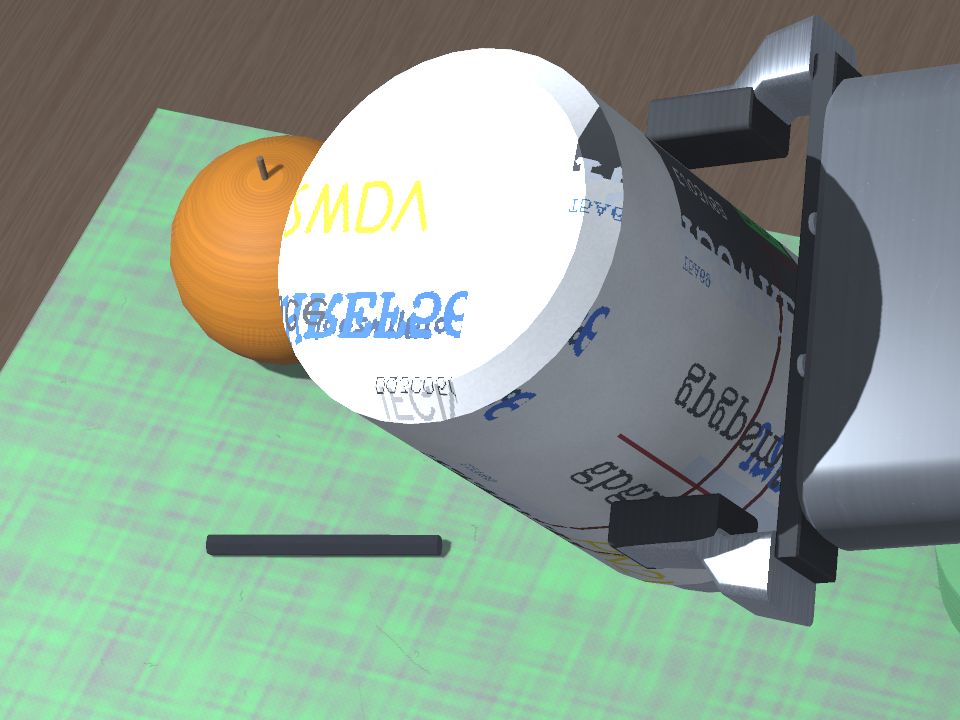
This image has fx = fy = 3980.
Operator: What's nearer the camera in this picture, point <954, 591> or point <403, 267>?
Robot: Point <403, 267>.
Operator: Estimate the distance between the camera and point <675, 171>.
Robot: Approx. 0.894 m.
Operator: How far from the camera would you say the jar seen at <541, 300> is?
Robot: Approx. 0.851 m.
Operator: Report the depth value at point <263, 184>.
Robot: Approx. 1.386 m.
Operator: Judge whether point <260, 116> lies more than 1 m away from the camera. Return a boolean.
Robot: True
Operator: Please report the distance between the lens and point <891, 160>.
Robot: Approx. 0.887 m.
